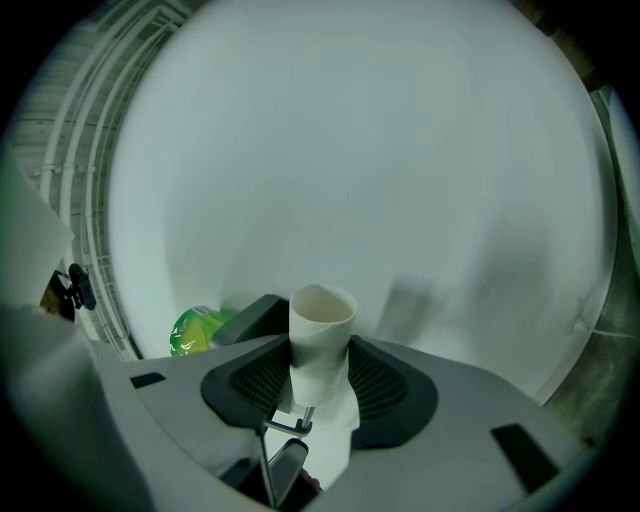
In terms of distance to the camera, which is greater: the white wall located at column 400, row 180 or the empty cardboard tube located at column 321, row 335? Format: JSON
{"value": "white wall"}

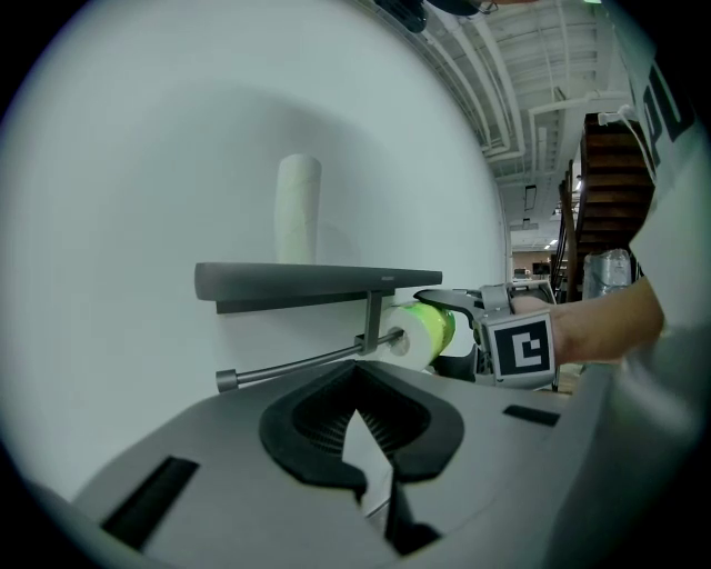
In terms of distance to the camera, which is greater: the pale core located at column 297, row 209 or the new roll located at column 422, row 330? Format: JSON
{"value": "new roll"}

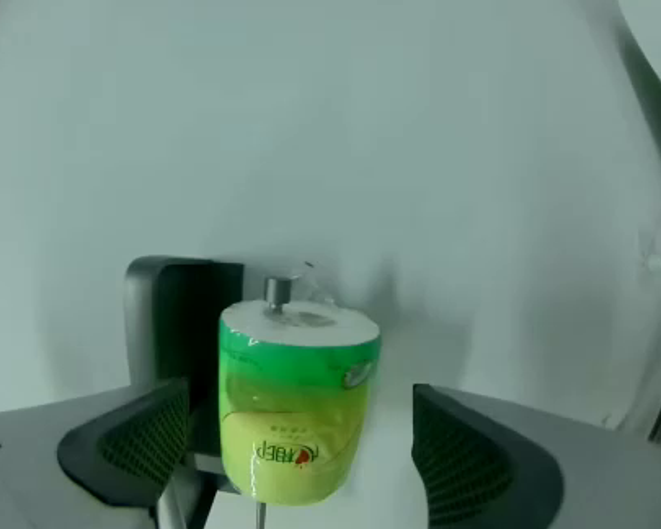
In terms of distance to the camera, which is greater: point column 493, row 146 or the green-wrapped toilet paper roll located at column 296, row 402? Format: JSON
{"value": "point column 493, row 146"}

